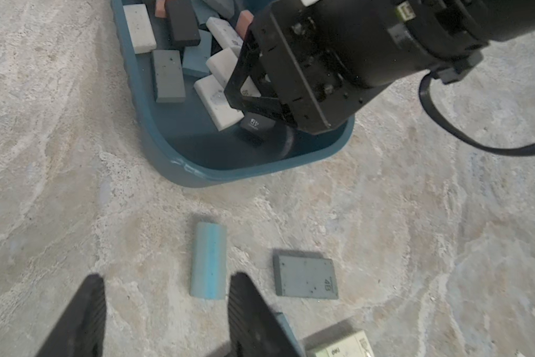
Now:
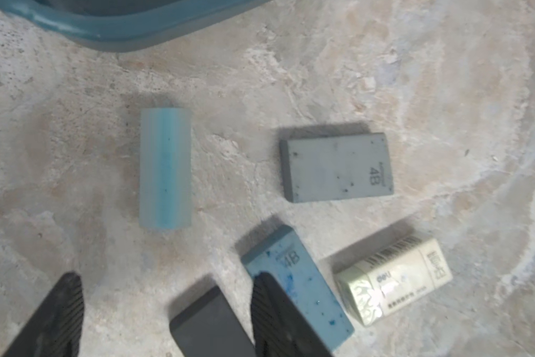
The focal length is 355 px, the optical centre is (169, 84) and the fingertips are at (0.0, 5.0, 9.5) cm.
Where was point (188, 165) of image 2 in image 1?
[224, 260]
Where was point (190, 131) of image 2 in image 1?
[225, 239]
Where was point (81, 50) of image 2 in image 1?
[162, 182]
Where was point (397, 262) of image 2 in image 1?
[342, 342]
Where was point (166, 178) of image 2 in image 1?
[212, 266]
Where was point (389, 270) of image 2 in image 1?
[338, 347]
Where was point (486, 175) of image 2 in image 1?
[391, 297]
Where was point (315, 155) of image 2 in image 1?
[294, 266]
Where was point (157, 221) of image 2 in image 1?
[204, 293]
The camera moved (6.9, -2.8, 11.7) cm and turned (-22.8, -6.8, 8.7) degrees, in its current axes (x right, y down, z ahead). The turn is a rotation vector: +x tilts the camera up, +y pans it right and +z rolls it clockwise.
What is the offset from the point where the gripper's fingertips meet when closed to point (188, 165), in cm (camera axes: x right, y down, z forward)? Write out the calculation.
In image 1: (224, 260)
Lens distortion: small
Without the rotation = (224, 260) rotated by (22.8, 6.8, -8.7) degrees = (275, 97)
Disparity in x = 275 − 188 = 87 px
Pixels from centre = 275 − 169 = 106 px
Depth = (focal length × move right − pixels from centre × move ahead) ÷ disparity = (355 × 6.9 − 106 × 11.7) ÷ 87 = (2449.5 − 1240.2) ÷ 87 = 1209.3 ÷ 87 = 13.9 cm
Right of the camera ≈ 0.8 cm
Down from the camera ≈ 3.0 cm
From the fingertips = (right, down, depth) − fingertips = (0.8, 3.0, 13.9) − (0.0, 5.0, 9.5) = (0.8, -2.0, 4.4) cm
Between the fingers? no
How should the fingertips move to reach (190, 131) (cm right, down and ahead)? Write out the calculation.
In image 1: (225, 239)
Lens distortion: small
Without the rotation = (225, 239) rotated by (22.8, 6.8, -8.7) degrees = (275, 79)
Disparity in x = 275 − 190 = 85 px
Pixels from centre = 275 − 169 = 106 px
Depth = (focal length × move right − pixels from centre × move ahead) ÷ disparity = (355 × 6.9 − 106 × 11.7) ÷ 85 = (2449.5 − 1240.2) ÷ 85 = 1209.3 ÷ 85 = 14.2 cm
Right of the camera ≈ 0.8 cm
Down from the camera ≈ 1.7 cm
From the fingertips = (right, down, depth) − fingertips = (0.8, 1.7, 14.2) − (0.0, 5.0, 9.5) = (0.8, -3.3, 4.7) cm
Between the fingers? no
